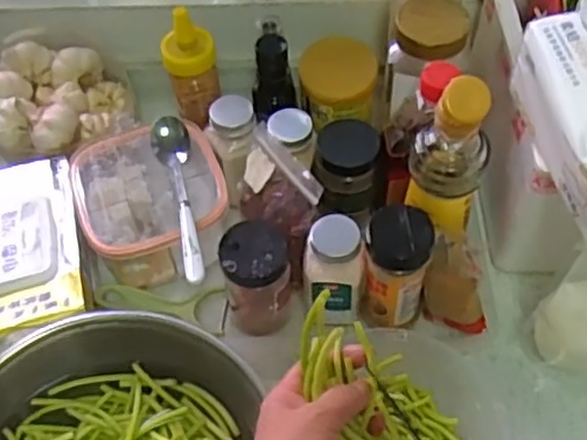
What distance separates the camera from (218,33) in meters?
0.774

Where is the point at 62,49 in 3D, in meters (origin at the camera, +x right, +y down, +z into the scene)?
(-0.251, -0.185, 0.757)

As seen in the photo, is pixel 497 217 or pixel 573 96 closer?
pixel 573 96

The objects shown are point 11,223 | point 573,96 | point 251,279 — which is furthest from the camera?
point 11,223

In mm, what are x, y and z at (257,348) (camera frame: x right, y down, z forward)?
(-34, 119, 655)

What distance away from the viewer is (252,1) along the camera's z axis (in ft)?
2.456

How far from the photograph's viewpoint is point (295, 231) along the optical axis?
2.063ft

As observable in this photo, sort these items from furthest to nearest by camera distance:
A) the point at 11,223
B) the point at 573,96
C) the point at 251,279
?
the point at 11,223 > the point at 251,279 > the point at 573,96

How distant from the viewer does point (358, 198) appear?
68.5cm

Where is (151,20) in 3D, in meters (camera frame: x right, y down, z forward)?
(-0.169, -0.237, 0.830)

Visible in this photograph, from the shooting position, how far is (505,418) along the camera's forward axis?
609 mm

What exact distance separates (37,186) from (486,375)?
0.451 metres

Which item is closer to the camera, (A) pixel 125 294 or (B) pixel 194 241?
(B) pixel 194 241

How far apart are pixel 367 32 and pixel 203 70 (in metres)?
0.208

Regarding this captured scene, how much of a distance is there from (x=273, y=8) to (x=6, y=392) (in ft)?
1.520

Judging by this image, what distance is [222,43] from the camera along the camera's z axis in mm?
773

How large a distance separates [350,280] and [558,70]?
23.3 centimetres

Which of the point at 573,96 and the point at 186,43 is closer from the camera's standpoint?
the point at 573,96

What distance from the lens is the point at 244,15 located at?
75.7cm

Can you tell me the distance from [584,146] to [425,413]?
0.800ft

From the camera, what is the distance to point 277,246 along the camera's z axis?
0.585 metres

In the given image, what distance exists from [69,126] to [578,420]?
543 mm

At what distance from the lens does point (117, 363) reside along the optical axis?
0.545 meters
